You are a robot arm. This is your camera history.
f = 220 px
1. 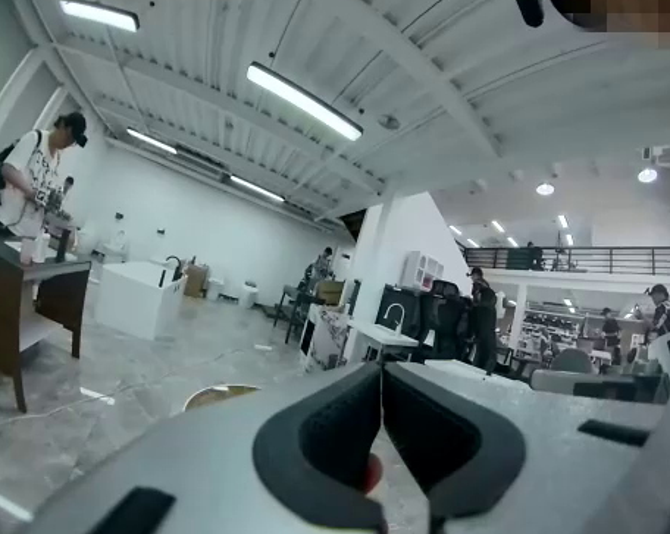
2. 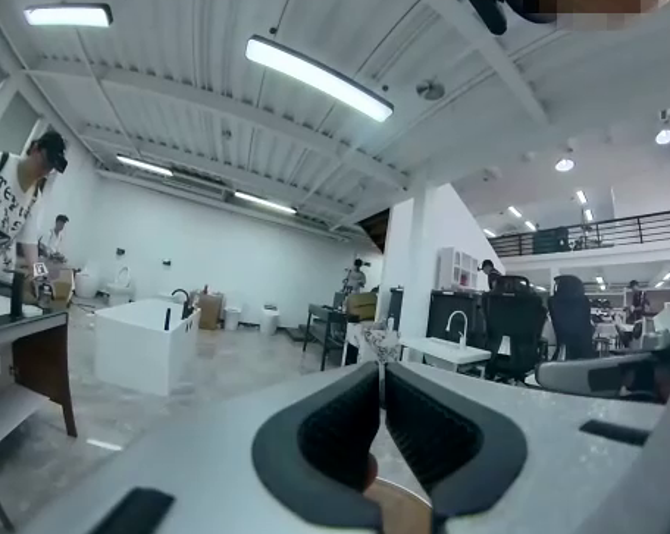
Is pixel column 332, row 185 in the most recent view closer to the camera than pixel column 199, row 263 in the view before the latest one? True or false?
true
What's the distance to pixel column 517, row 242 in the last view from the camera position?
5.02 meters
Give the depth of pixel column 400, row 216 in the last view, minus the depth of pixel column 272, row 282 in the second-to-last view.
-2.38 meters
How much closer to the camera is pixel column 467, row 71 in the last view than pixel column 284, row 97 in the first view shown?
0.52 meters
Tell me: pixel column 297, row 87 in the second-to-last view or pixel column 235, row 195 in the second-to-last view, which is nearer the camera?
pixel column 297, row 87 in the second-to-last view
